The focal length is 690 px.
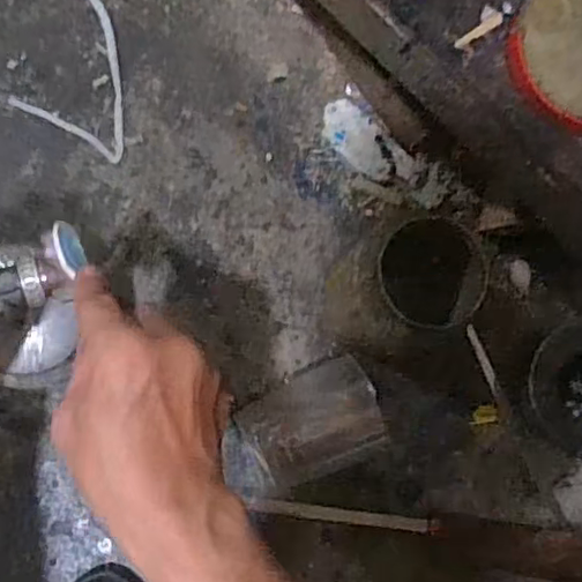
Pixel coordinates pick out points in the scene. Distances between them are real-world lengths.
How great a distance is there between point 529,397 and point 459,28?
1.008 ft

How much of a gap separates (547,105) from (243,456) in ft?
1.092

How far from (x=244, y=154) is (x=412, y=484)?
1.046 feet

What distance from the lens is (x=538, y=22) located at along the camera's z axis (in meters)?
0.441

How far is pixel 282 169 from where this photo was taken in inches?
23.91

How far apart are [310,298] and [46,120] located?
26.5 centimetres

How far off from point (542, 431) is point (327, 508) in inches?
7.93

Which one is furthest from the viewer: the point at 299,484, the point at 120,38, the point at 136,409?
the point at 120,38

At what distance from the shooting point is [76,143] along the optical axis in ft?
1.908

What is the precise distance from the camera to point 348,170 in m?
0.616

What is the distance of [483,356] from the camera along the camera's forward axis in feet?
1.995

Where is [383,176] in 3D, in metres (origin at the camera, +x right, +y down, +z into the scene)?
(0.080, -0.098, 0.618)

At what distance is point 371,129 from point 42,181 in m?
0.284

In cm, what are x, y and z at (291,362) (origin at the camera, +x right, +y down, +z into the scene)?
(0.0, 6.1, 57.7)

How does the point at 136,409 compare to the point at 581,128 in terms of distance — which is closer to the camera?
the point at 136,409

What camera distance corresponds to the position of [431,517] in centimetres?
58.3

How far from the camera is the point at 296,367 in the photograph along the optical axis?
0.577 metres

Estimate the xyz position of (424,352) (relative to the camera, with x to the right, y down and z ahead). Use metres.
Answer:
(0.113, 0.054, 0.589)

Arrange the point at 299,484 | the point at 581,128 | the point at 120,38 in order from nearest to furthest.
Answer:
the point at 581,128 → the point at 299,484 → the point at 120,38

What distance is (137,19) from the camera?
1.988ft

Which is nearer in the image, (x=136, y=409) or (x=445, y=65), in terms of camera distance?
(x=136, y=409)

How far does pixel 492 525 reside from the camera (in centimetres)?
59.1

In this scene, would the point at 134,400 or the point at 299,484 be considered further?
the point at 299,484
